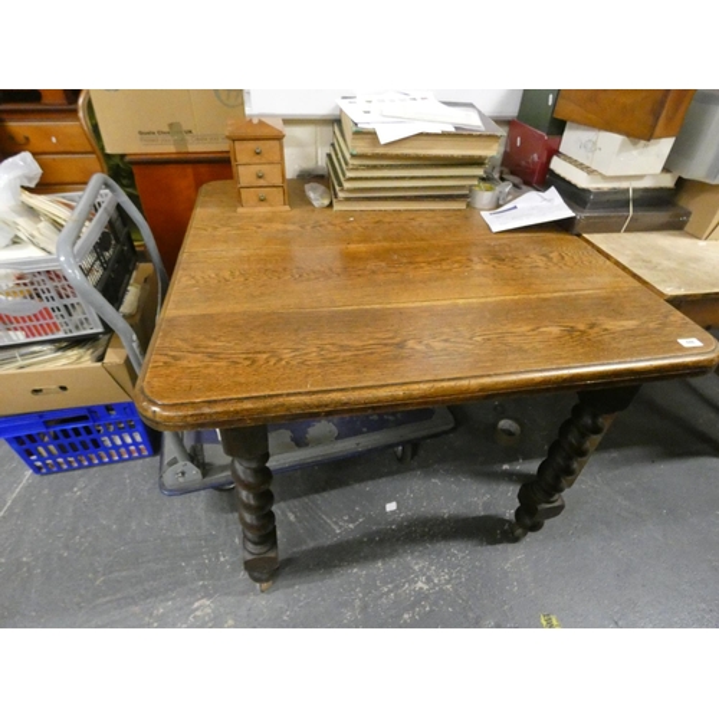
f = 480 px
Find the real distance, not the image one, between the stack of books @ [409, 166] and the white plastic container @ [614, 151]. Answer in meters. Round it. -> 0.5 m.
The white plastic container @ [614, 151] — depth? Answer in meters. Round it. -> 1.3 m.
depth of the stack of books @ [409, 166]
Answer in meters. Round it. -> 1.4 m.
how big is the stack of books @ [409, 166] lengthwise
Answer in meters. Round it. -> 0.5 m.
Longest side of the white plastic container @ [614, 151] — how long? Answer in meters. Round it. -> 0.3 m.
